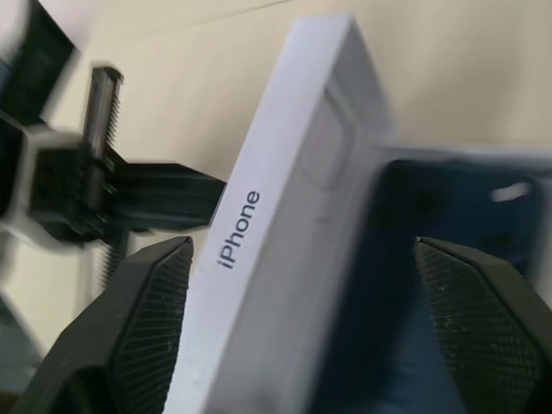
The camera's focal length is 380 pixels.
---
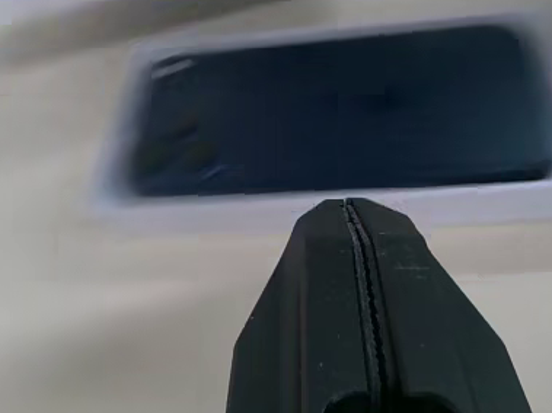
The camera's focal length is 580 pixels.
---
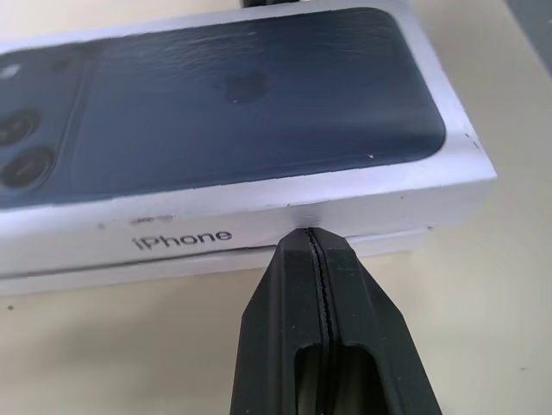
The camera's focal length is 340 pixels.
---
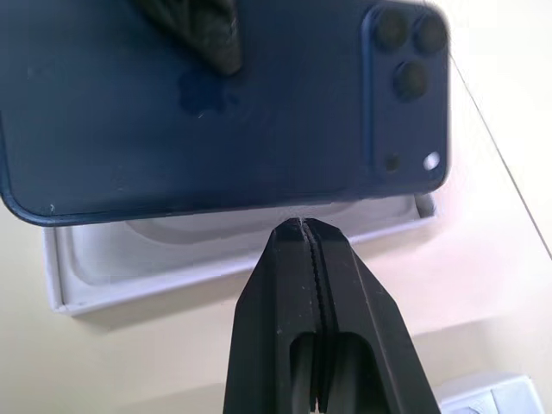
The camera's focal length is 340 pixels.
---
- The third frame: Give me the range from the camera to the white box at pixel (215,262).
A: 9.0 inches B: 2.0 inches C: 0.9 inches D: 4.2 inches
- D: 4.2 inches
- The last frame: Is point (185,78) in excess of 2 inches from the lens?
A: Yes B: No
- A: Yes
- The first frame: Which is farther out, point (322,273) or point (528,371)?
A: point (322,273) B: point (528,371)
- A: point (322,273)
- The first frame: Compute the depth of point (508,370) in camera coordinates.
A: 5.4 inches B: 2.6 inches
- B: 2.6 inches
